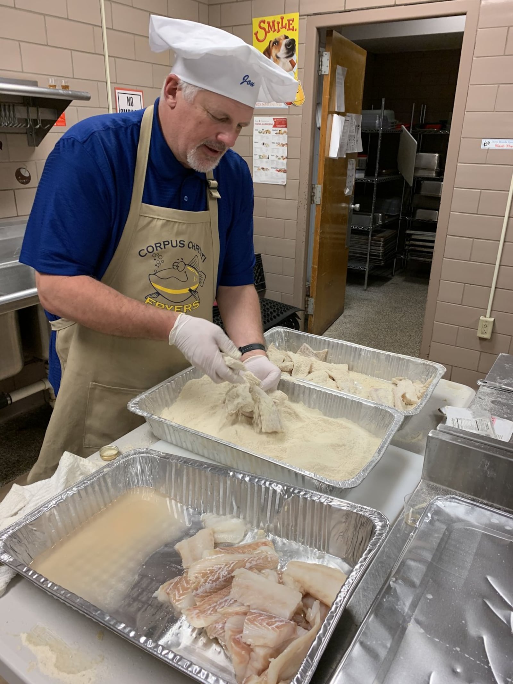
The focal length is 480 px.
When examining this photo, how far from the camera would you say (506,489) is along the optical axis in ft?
3.05

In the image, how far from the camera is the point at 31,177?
2.69 m

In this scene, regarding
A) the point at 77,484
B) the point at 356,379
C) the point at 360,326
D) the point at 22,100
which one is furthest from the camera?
the point at 360,326

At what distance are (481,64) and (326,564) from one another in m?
2.92

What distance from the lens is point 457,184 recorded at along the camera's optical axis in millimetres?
2971

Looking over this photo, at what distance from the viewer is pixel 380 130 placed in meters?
5.04

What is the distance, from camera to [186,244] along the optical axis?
1.48m

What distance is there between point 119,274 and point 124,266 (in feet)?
0.10

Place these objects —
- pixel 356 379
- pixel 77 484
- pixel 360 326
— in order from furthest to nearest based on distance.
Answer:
pixel 360 326 > pixel 356 379 > pixel 77 484

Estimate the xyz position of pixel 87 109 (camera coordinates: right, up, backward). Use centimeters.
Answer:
(-100, 138, -285)

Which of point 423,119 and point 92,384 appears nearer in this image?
point 92,384

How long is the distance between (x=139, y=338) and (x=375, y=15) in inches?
109

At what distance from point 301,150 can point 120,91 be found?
1301 millimetres

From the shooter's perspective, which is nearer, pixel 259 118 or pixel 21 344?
pixel 21 344

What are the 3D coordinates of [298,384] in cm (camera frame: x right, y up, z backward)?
(13, -13, -148)

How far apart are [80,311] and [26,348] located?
163 cm

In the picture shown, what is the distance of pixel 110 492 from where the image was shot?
1.07 metres

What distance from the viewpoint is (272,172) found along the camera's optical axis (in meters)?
3.67

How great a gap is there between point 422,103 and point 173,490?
265 inches

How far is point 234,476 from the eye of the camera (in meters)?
1.05

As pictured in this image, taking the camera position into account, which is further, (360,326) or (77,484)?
(360,326)

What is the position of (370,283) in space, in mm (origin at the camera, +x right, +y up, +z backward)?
(1432, 735, -6035)

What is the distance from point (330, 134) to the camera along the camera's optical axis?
3.58 meters
